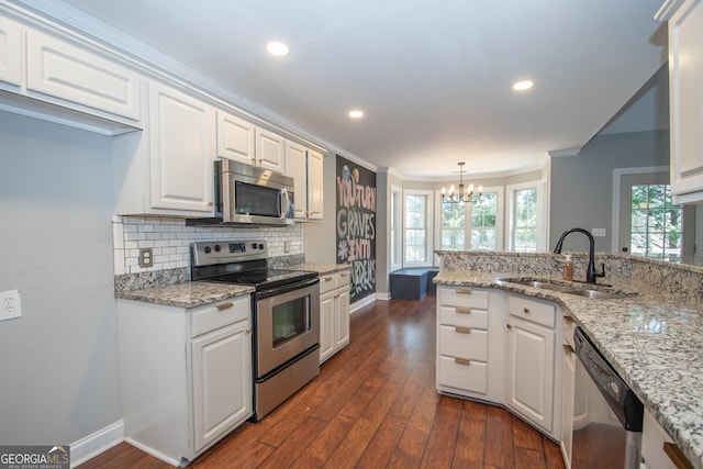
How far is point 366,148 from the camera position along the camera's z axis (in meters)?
4.32

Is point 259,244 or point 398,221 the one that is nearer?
point 259,244

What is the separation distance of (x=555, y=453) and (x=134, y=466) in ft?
7.62

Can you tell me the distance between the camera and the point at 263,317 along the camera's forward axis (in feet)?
6.89

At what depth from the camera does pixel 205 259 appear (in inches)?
92.9

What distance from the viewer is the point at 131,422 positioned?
6.21ft

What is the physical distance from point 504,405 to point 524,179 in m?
4.92

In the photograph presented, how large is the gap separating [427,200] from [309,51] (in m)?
5.26

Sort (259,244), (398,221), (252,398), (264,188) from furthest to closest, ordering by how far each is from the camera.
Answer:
1. (398,221)
2. (259,244)
3. (264,188)
4. (252,398)

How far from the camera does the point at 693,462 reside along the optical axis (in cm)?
56

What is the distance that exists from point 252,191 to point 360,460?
6.12ft

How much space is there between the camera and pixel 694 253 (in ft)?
12.7

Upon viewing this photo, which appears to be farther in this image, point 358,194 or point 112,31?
point 358,194

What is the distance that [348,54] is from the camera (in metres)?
2.00

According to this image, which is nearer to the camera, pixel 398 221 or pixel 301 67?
pixel 301 67

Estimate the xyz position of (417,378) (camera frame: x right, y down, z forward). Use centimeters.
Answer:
(57, 123, 270)

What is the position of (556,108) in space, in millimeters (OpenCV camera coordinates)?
(1929, -1189, 2967)

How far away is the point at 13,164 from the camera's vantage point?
4.91 feet

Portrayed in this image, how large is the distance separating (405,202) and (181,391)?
219 inches

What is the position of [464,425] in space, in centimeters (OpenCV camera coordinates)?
(73, 124, 204)

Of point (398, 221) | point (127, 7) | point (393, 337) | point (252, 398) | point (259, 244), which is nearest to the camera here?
point (127, 7)

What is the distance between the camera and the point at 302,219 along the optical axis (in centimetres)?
313

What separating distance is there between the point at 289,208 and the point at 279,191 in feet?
0.57
